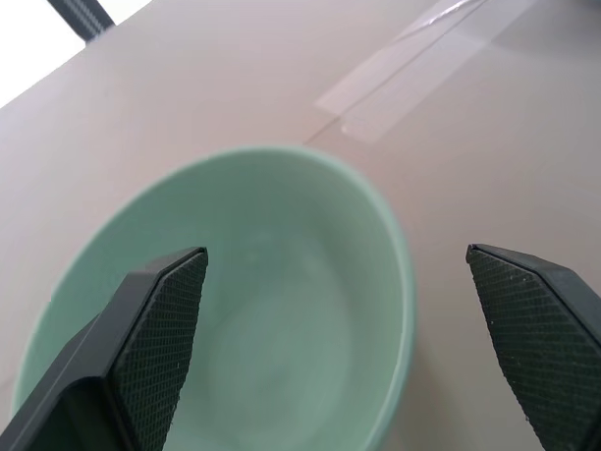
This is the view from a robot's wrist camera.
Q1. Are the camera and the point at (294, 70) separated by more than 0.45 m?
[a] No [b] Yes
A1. [a] No

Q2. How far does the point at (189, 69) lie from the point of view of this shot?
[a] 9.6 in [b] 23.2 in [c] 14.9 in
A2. [c] 14.9 in

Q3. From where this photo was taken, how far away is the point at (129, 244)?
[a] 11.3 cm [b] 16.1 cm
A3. [b] 16.1 cm

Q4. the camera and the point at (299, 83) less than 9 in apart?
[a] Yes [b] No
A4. [b] No

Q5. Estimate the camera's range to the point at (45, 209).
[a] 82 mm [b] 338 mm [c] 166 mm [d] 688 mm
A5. [b] 338 mm

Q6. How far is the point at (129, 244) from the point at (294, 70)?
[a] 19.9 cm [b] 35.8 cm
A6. [a] 19.9 cm

